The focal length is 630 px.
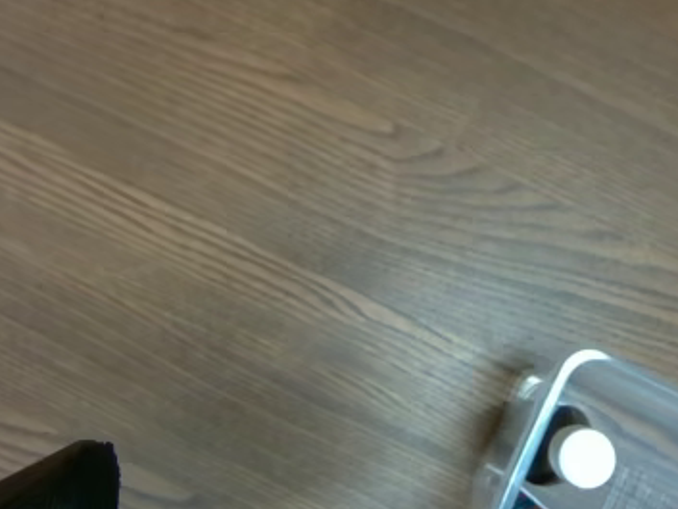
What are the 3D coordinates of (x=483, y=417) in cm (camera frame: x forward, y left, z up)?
(41.8, -9.9, -11.2)

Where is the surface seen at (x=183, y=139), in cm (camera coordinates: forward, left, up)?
(44.7, 10.6, 8.0)

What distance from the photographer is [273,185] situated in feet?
1.45

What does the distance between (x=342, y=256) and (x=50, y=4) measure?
0.27m

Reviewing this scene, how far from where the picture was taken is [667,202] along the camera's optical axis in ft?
1.46

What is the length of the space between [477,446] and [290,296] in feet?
0.53

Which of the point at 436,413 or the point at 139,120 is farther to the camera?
the point at 139,120

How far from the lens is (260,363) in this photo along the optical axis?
0.42 metres

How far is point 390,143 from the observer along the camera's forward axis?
1.471 ft

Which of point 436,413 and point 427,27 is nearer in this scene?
point 436,413

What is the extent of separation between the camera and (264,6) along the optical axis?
464 mm

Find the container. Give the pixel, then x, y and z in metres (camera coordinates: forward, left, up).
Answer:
(671, 508), at (0.408, -0.231, -0.177)

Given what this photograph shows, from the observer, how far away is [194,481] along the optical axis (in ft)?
1.35

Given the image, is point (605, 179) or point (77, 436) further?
point (605, 179)

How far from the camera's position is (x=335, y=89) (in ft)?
1.49

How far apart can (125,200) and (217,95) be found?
0.10 m

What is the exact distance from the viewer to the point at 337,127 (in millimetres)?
450

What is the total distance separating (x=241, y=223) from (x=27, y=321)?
0.15 m
